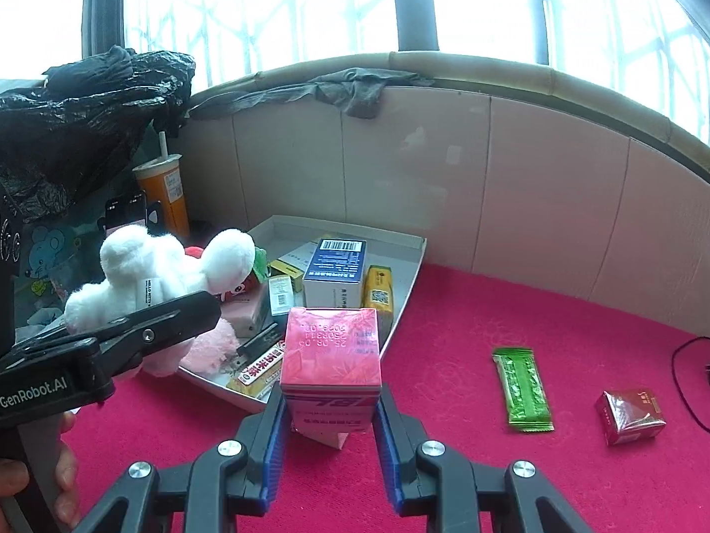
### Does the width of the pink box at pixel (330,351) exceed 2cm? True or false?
True

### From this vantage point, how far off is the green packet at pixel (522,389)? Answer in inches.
From where the picture was taken, the green packet at pixel (522,389) is about 9.3in away.

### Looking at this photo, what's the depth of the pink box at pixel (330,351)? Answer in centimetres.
From the lens, the pink box at pixel (330,351) is about 10.4cm away.

